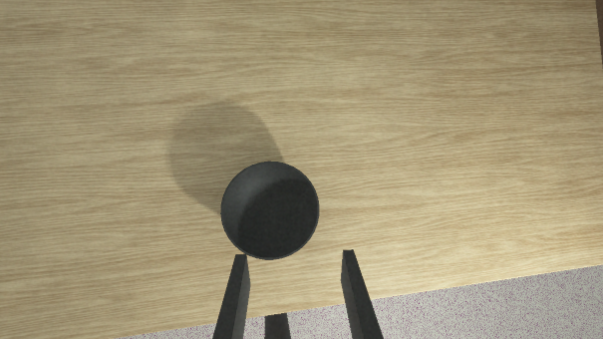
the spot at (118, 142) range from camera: 0.44m.
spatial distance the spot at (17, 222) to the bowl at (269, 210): 0.36m.
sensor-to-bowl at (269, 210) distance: 0.46m.
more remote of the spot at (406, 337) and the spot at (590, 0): The spot at (406, 337).
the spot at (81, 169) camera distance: 0.43m.
